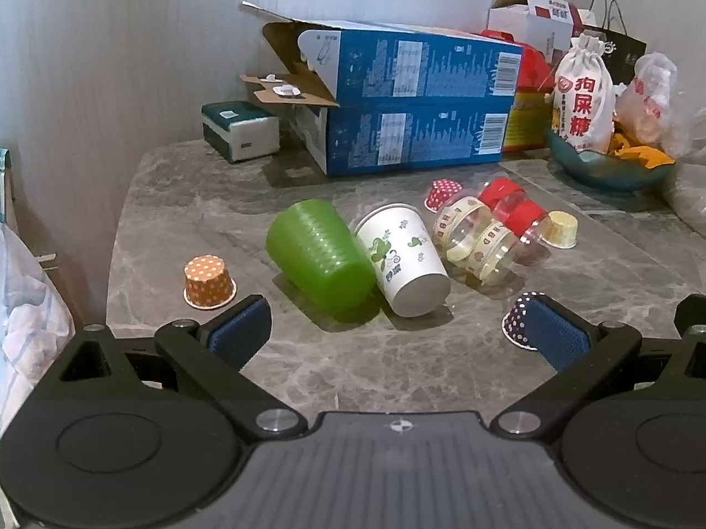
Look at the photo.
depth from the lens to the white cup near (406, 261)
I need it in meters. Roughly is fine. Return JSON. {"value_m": 0.31}
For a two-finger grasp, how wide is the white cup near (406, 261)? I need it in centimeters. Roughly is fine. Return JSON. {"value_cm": 5}
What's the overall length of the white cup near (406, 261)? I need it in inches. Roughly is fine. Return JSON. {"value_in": 4}
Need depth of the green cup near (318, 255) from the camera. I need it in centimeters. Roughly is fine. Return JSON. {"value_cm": 31}
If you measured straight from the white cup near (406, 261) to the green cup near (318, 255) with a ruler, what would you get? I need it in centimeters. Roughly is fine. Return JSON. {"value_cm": 7}
